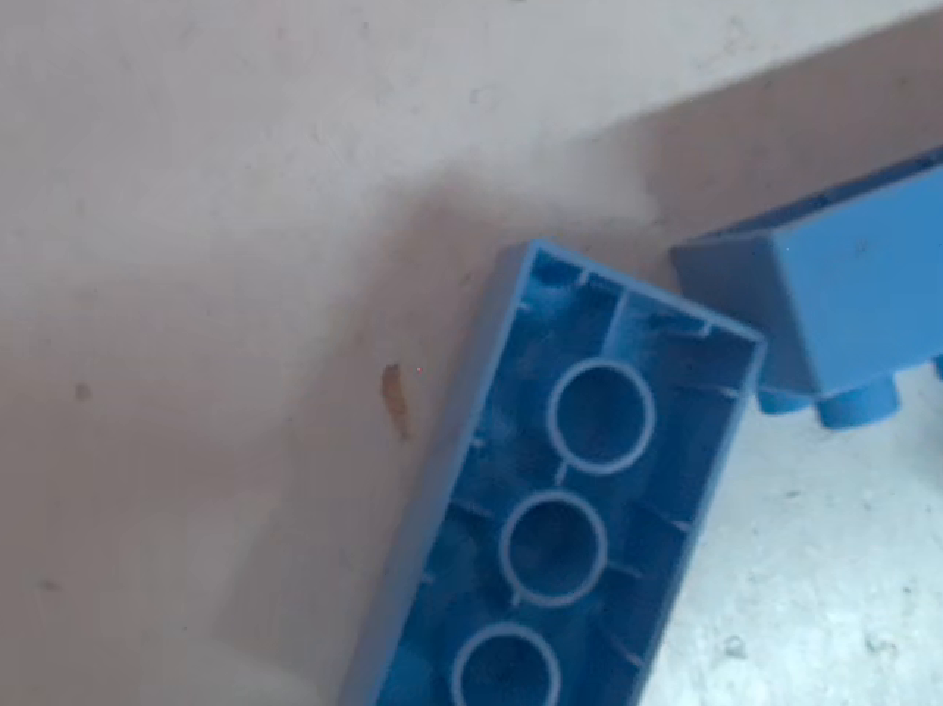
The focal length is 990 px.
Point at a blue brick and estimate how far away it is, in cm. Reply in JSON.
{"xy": [604, 385], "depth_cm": 12.2}
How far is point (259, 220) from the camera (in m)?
0.14
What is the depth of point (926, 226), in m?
0.11
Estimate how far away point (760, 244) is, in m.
0.11
